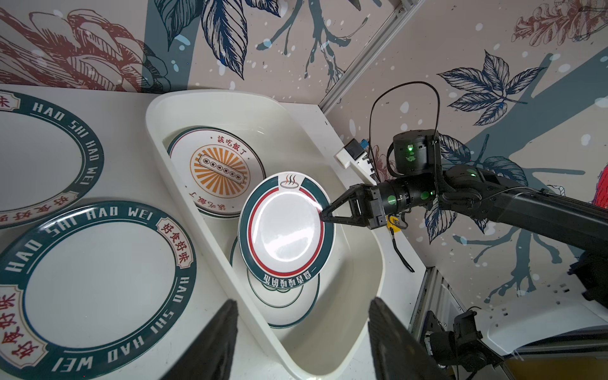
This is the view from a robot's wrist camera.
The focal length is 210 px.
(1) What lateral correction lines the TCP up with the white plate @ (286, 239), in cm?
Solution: 2.8 left
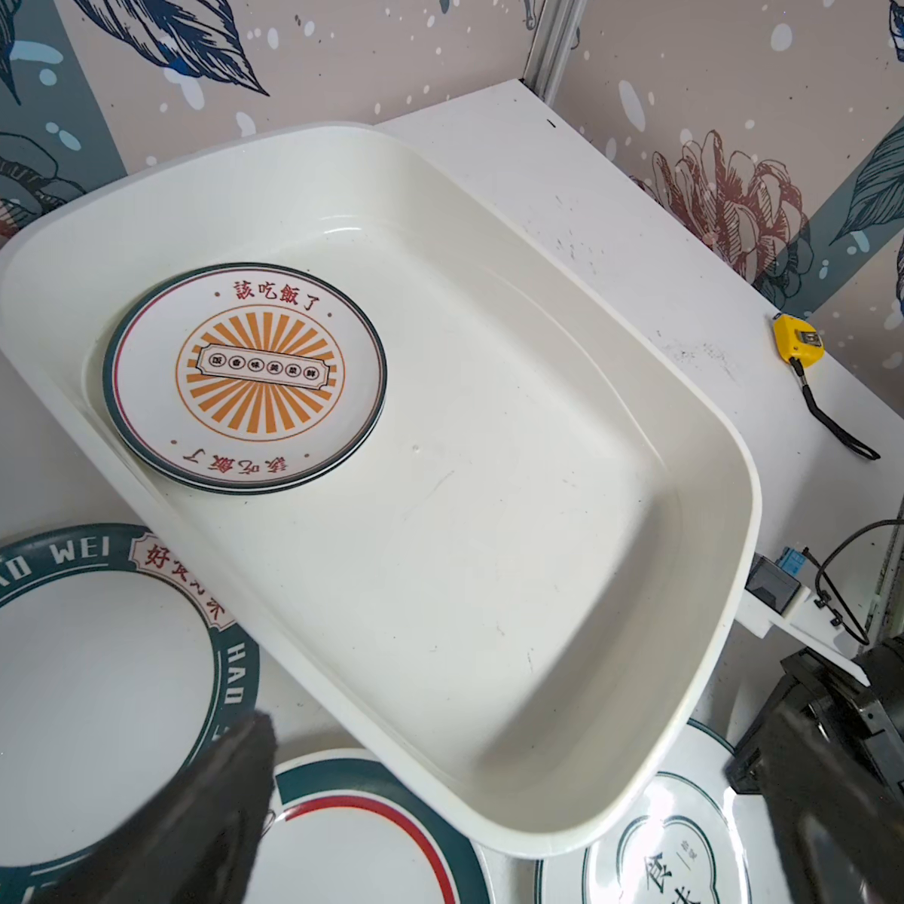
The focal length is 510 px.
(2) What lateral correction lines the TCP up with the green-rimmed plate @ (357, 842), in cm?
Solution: 8.8 left
